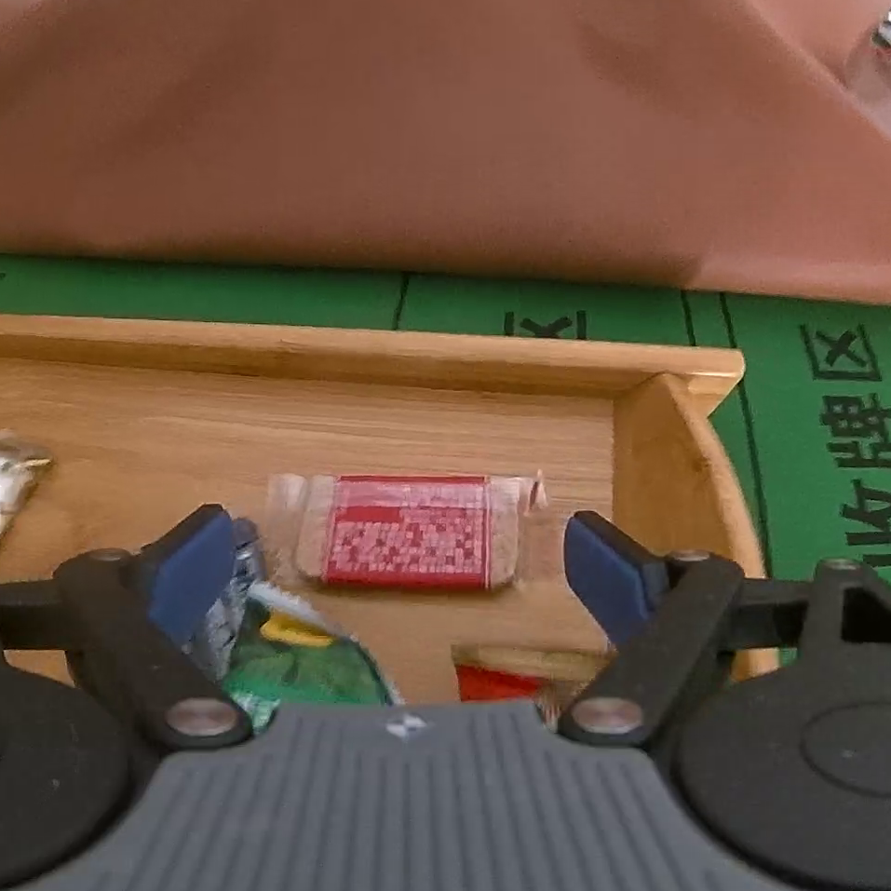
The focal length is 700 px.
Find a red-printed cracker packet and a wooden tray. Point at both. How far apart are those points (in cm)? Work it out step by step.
Red-printed cracker packet: pixel (408, 532), depth ≈ 19.3 cm
Wooden tray: pixel (160, 418), depth ≈ 24.3 cm
Gap in the image plane ≈ 9.4 cm
Depth gap = 24.3 − 19.3 = 5.0 cm
Distance = √(gap in the image plane² + depth gap²) = √(9.4² + 5.0²) = 10.6 cm
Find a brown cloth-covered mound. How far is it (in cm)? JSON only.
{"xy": [589, 78], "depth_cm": 29.4}
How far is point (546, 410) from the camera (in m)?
0.226
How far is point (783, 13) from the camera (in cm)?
31.4
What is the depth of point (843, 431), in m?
0.215
